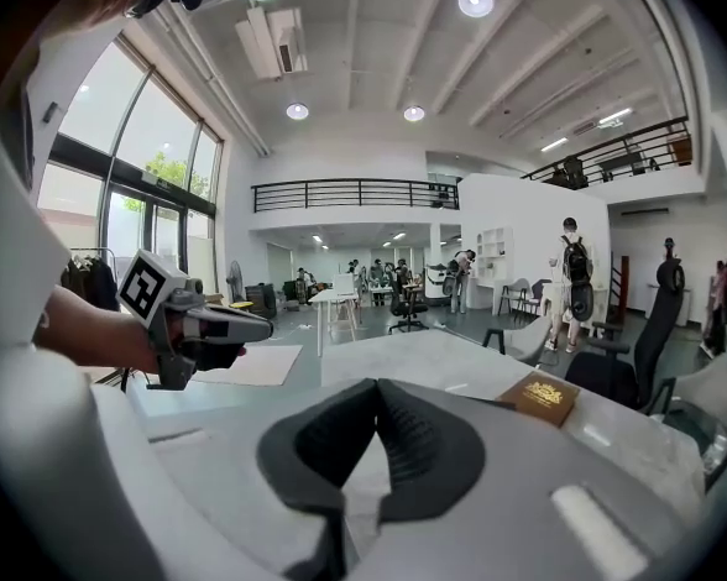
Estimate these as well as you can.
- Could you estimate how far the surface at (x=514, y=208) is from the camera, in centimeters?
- Looks like 304.0 cm.
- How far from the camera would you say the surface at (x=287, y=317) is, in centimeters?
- Roughly 460.6 cm.
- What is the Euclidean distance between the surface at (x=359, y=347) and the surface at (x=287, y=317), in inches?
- Somewhere around 167.4 in.
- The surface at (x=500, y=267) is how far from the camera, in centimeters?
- Looks like 356.0 cm.
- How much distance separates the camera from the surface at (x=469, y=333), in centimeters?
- Around 271.3 cm.
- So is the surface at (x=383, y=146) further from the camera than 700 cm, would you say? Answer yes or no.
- No
